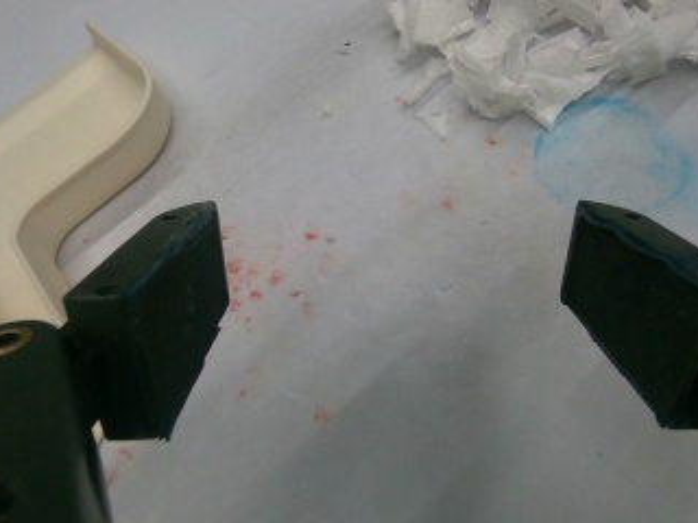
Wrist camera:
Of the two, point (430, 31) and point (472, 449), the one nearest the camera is point (472, 449).
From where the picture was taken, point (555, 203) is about 14 centimetres away.
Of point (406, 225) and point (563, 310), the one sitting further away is point (406, 225).
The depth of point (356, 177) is 16 centimetres.
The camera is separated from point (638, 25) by 15 centimetres.
